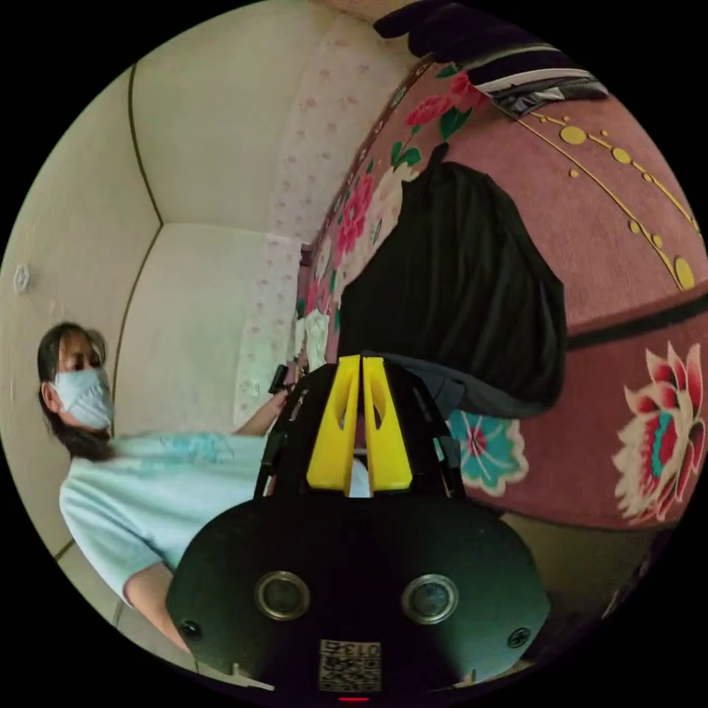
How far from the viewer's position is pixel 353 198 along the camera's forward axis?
97.6 centimetres

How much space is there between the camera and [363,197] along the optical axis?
0.81 metres

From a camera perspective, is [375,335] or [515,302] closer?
[515,302]

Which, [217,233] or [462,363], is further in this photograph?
[217,233]

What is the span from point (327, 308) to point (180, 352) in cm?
170.3

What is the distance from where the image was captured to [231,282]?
180.0 centimetres

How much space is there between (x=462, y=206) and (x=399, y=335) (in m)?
0.28

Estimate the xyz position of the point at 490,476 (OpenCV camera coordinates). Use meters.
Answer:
(0.170, 0.147, 0.202)

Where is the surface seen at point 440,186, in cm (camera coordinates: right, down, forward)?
(17.7, -35.7, 31.9)

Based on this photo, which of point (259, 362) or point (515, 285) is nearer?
point (515, 285)

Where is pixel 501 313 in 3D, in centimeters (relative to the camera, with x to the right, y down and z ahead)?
(17.9, -5.7, 21.3)

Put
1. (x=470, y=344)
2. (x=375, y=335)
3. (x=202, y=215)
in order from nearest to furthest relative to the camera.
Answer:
(x=470, y=344), (x=375, y=335), (x=202, y=215)

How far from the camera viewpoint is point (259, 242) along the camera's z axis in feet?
6.17

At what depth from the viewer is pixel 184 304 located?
1.62 metres

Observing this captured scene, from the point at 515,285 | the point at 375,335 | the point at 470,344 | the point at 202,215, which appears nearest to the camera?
the point at 515,285

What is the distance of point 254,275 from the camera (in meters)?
1.88

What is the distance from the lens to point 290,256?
2.01 meters

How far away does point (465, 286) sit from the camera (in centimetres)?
26.9

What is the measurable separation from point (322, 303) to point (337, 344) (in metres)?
0.52

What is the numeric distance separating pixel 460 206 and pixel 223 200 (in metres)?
2.18

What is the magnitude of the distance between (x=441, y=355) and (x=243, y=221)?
2375 mm

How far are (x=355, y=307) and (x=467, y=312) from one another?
450mm

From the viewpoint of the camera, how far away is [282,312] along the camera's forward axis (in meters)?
2.00
